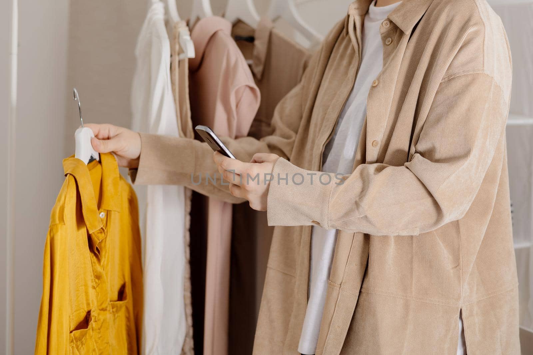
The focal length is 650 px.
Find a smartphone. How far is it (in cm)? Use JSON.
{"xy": [213, 140], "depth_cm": 117.6}
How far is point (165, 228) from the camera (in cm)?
144.8
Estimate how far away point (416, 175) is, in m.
1.07
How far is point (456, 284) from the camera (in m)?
1.15
